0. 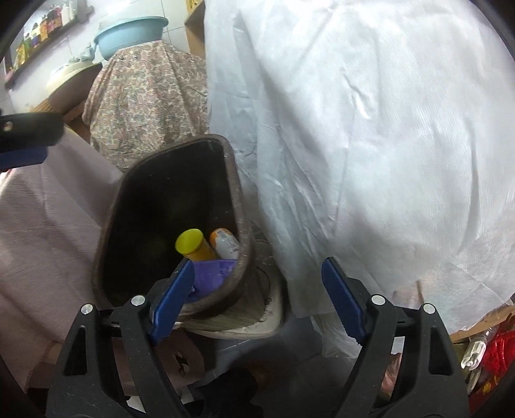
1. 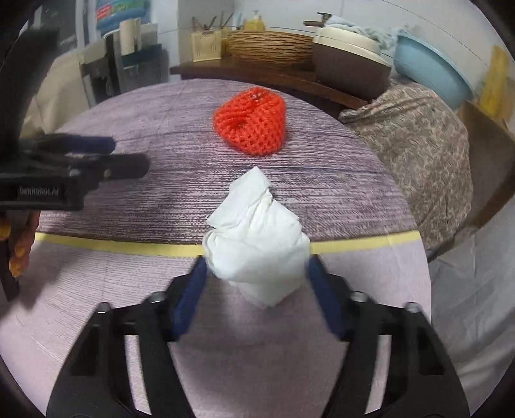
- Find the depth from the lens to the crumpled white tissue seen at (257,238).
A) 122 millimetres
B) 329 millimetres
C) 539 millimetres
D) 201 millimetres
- A) 122 millimetres
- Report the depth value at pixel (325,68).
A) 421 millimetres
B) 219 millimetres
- A) 421 millimetres
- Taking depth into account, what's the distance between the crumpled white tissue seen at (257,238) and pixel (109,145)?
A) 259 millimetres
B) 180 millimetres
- B) 180 millimetres
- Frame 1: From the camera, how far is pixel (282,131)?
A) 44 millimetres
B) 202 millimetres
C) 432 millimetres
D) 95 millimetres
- B) 202 millimetres
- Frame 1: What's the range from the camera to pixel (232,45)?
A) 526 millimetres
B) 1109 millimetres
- A) 526 millimetres
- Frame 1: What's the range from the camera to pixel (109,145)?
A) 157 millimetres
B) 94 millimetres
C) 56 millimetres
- A) 157 millimetres
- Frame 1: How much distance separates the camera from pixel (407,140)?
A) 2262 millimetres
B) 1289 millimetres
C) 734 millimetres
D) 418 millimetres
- D) 418 millimetres
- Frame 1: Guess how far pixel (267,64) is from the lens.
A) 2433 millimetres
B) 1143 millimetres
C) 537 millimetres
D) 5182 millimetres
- C) 537 millimetres
